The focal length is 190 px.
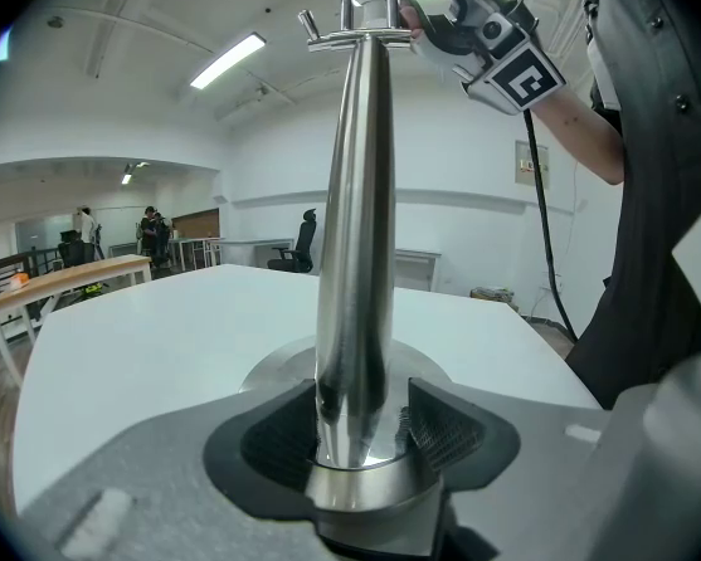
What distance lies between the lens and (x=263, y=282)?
456mm

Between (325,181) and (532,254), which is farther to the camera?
(325,181)

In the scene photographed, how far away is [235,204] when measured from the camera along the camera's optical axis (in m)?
3.393

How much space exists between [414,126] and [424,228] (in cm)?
131.6

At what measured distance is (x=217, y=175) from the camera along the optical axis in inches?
124.49

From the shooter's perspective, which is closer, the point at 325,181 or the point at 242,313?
the point at 242,313

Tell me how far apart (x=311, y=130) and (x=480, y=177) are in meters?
2.432

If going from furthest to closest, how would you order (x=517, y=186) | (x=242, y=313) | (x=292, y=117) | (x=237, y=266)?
(x=292, y=117)
(x=517, y=186)
(x=237, y=266)
(x=242, y=313)

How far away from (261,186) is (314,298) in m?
3.471

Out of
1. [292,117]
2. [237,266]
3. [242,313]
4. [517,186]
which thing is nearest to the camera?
[242,313]

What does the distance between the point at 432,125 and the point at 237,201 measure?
11.712 ft

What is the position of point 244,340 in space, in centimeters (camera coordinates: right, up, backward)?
(-13.8, -7.7, -22.3)

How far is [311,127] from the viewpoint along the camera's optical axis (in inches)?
94.89

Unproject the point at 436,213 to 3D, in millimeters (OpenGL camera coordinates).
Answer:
(1051, 842, -2155)

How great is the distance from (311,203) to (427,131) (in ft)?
6.178

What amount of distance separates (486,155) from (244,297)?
8.854 feet

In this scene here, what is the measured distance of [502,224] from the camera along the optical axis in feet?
6.094

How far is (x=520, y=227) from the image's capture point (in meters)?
1.771

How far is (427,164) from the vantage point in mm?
2002

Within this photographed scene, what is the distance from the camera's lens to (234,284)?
1.419 feet

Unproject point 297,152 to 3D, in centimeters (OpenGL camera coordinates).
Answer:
(-82.9, 198.6, -259.9)

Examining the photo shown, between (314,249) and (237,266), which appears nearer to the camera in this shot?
(237,266)

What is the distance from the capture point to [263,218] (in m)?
3.214
